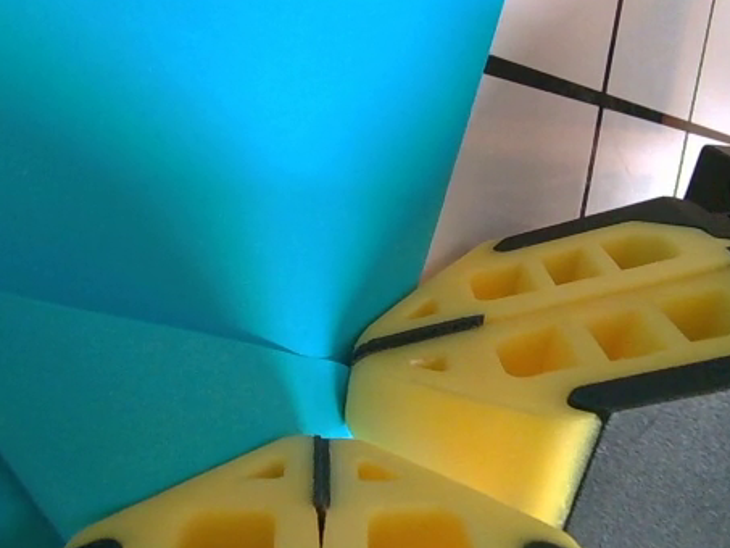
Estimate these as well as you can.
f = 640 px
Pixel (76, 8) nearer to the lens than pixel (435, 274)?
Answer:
Yes.
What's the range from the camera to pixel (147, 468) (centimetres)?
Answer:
7.7 cm.
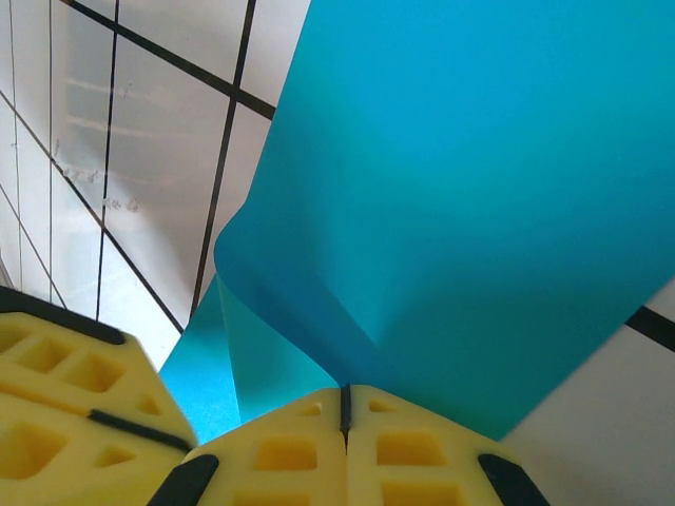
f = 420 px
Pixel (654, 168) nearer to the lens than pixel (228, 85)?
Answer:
Yes.
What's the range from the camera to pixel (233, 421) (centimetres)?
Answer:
14.4 cm.
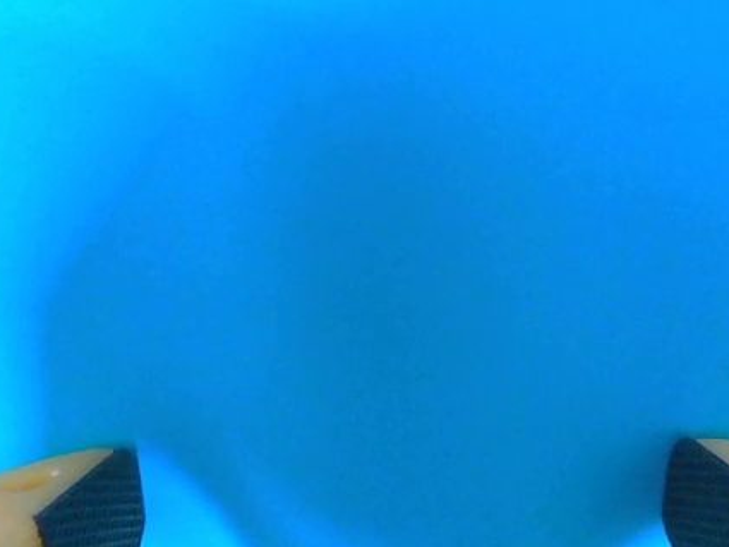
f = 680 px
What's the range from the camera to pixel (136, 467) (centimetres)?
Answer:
9.5 cm.
